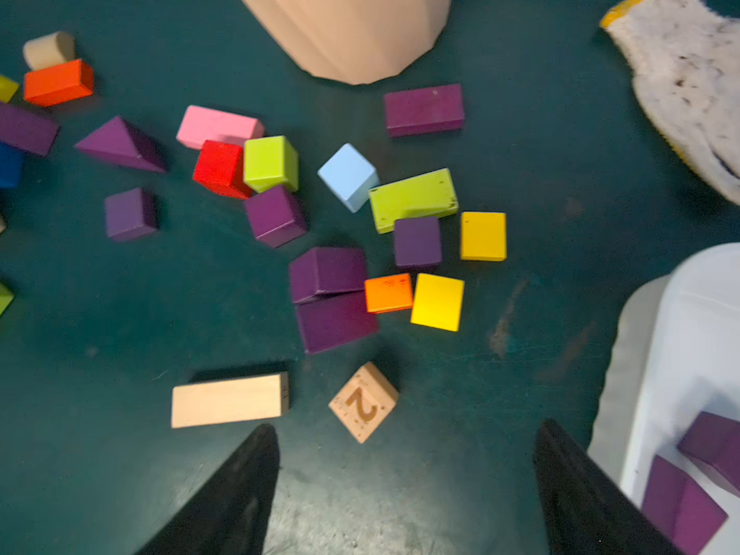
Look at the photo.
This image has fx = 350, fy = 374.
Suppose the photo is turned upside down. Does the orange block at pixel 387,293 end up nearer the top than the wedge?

yes

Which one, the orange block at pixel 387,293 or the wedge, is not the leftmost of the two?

the orange block

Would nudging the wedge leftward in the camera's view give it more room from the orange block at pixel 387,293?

yes

